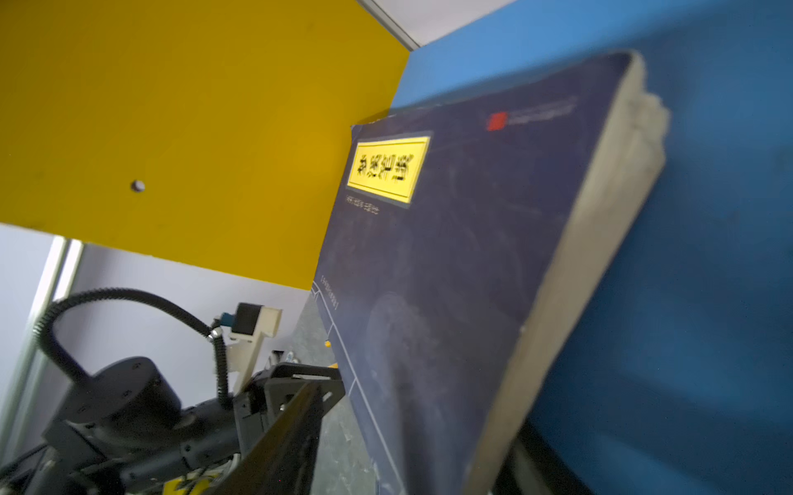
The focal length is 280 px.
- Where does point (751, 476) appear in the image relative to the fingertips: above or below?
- In the image, point (751, 476) is below the fingertips.
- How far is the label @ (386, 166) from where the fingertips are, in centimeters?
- Around 10.7 cm, I'd say.
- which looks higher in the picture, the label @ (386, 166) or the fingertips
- The label @ (386, 166) is higher in the picture.
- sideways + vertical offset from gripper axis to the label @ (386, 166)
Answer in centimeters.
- It's 0.5 cm to the left and 5.2 cm up.
